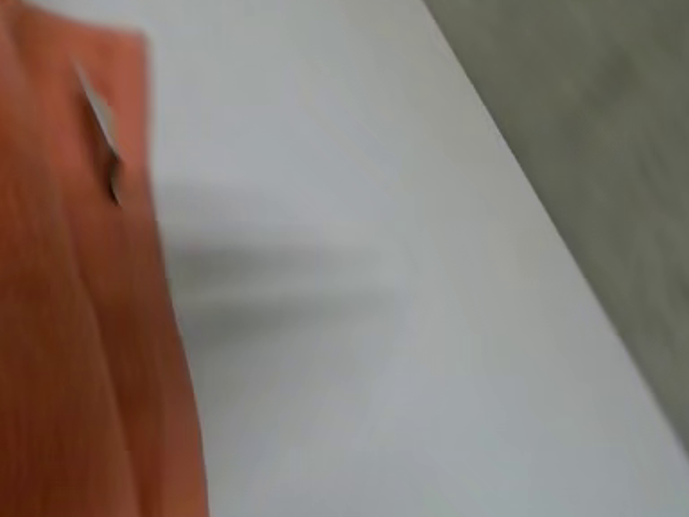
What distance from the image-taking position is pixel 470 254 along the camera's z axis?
0.475 meters

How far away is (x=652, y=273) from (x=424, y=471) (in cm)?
32.4

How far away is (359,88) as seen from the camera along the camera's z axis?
0.476 m

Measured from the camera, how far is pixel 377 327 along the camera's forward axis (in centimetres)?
36.6

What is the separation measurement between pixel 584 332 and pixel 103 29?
1.318ft

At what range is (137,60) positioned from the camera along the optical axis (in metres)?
0.323

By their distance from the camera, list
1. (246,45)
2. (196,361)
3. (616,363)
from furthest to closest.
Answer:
(616,363), (246,45), (196,361)

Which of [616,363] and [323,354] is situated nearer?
[323,354]

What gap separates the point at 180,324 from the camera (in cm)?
27.5

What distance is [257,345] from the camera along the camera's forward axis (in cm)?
30.1

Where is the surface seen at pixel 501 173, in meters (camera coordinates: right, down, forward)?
(0.126, -0.070, 0.581)

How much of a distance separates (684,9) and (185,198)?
0.444 metres

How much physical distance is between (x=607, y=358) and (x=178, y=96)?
1.253 feet

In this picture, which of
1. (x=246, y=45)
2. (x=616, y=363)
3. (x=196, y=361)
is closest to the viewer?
(x=196, y=361)

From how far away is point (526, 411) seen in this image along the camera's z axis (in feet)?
1.413

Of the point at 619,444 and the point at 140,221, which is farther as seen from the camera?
the point at 619,444

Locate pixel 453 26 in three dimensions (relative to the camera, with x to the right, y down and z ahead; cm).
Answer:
(10.4, -22.3, 67.2)

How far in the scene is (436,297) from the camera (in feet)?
1.381

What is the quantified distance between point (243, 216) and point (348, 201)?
0.086 metres

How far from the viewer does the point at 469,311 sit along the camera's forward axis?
1.439ft

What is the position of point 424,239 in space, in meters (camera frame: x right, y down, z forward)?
(0.048, -0.012, 0.439)

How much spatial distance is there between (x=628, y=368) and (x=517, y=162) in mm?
186

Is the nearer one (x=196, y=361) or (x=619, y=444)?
(x=196, y=361)
